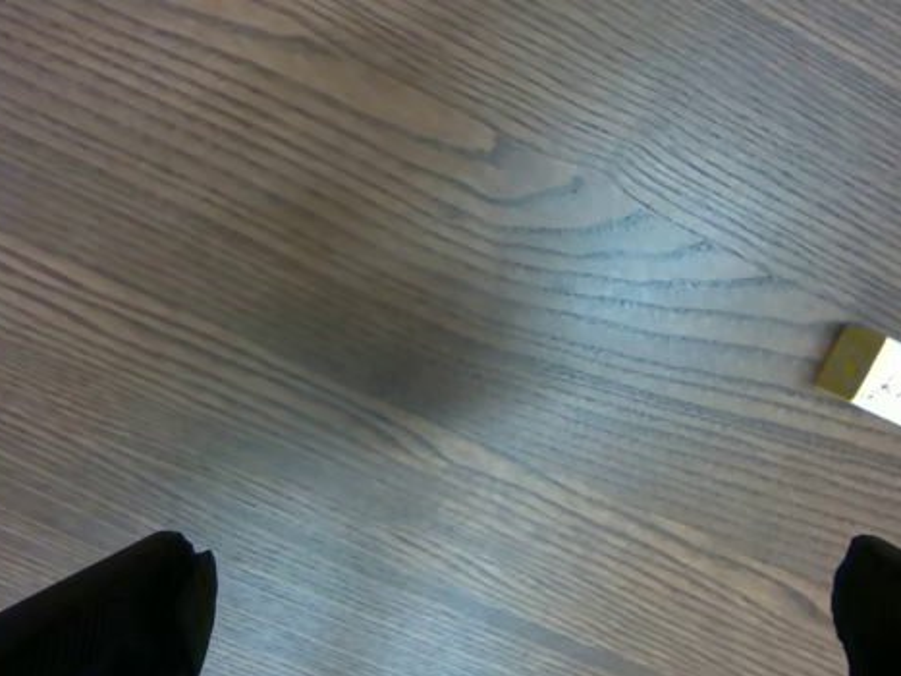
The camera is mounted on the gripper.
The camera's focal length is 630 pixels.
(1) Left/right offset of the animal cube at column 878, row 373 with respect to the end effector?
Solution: Right by 15.2 cm.
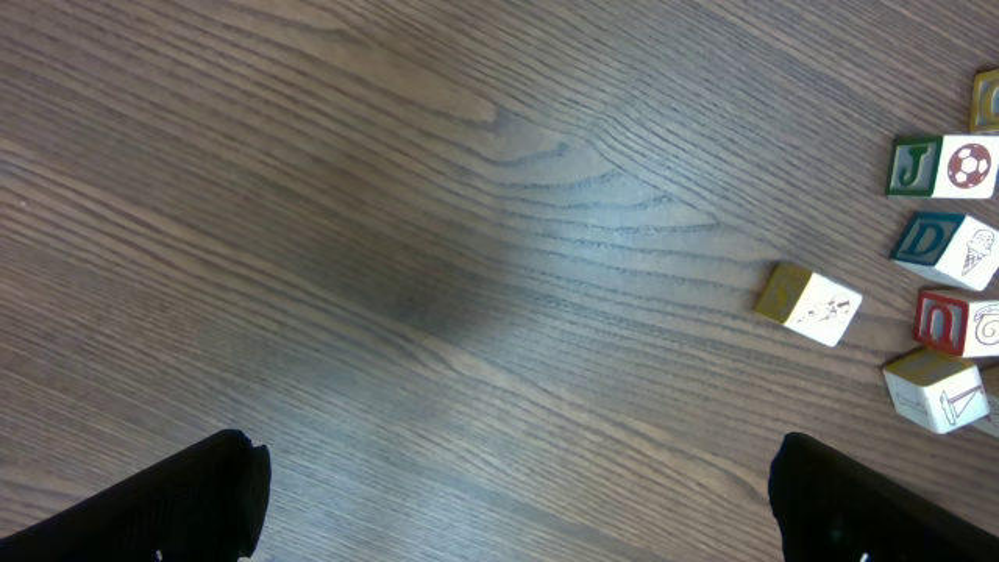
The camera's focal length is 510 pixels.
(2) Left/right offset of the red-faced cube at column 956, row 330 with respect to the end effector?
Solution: Right by 24.0 cm.
